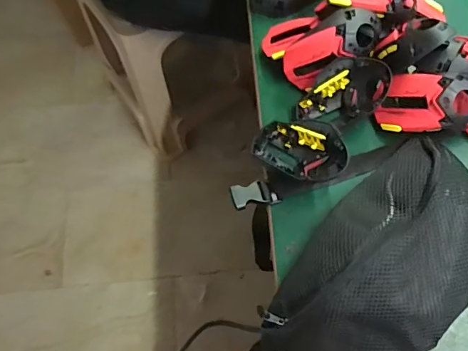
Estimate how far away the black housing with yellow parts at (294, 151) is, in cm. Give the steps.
Edge pixels: (252, 151), (347, 151)
True size: about 11.0 cm
Apparent size = 347 - 252 = 95 px
Focal length: about 430 px
Distance from the camera = focal length * true size / apparent size = 430 * 11.0 / 95 = 49.8 cm
